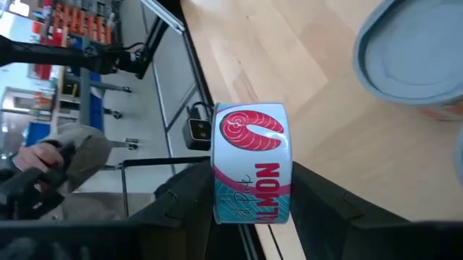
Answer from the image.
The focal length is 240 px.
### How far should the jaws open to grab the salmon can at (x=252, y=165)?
32 millimetres

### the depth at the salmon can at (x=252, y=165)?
92 millimetres

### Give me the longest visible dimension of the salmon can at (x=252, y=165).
53 millimetres

